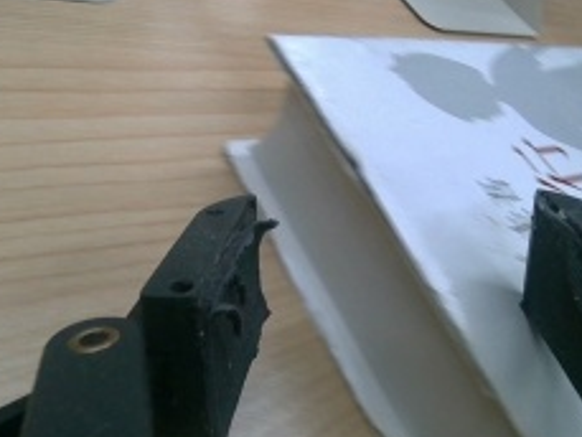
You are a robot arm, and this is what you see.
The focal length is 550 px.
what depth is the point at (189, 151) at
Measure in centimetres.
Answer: approx. 16.0 centimetres
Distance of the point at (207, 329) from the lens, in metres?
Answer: approx. 0.072 metres
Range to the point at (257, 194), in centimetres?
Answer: approx. 15.3 centimetres
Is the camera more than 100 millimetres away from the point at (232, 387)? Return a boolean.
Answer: false
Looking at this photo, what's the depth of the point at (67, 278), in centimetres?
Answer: approx. 12.4 centimetres
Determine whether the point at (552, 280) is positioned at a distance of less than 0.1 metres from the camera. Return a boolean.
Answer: true
